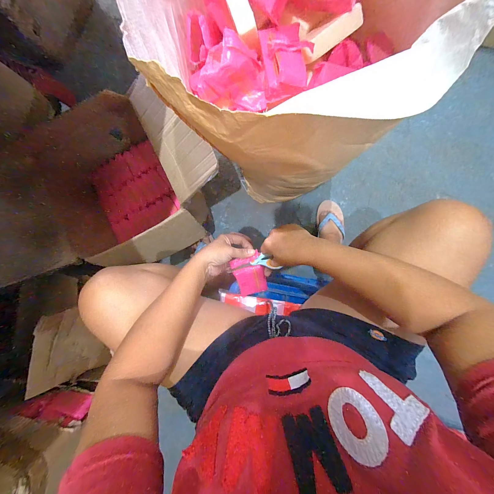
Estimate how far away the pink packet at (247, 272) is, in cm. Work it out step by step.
Endpoints: (238, 258), (250, 295)
True size ≈ 8.3 cm
Size in pixels = sqrt((250 - 238)^2 + (295 - 258)^2) = 39 px
Focal length ≈ 210 px
Depth = focal length * true size / size in pixels = 210 * 8.3 / 39 = 44.7 cm
